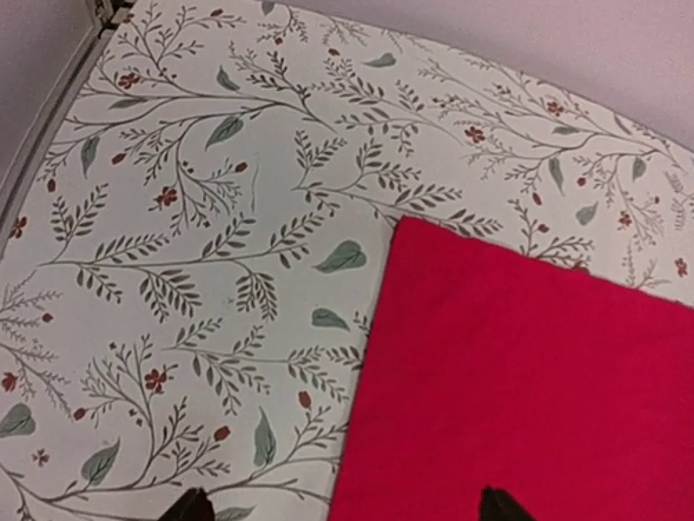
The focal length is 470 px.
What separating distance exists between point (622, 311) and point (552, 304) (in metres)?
0.07

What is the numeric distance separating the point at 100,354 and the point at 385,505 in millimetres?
183

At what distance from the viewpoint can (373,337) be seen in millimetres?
270

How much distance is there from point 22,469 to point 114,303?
117mm

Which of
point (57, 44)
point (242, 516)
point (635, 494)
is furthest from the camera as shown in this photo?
point (57, 44)

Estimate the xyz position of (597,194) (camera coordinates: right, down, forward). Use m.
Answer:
(0.200, -0.054, 0.338)

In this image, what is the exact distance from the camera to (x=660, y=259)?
1.082ft

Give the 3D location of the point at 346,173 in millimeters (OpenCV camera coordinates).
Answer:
(0, -57, 305)

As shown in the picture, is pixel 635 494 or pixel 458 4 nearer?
pixel 635 494

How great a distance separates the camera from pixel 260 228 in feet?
0.93

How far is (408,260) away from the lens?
0.950 ft

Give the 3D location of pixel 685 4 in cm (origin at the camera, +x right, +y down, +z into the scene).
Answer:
(26.5, -20.3, 26.7)

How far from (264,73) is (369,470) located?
275mm

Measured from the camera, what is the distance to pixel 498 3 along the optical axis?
1.074 ft

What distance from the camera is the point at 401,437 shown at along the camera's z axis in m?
0.25

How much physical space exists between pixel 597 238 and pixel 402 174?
0.520 feet

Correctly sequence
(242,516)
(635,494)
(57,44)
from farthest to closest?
(57,44) → (635,494) → (242,516)

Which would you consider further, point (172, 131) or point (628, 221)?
point (628, 221)

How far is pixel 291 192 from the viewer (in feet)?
0.97

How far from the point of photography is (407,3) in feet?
1.14

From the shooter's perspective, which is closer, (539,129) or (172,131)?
(172,131)

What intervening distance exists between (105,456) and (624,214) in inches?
15.93

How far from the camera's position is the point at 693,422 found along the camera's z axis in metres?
0.28
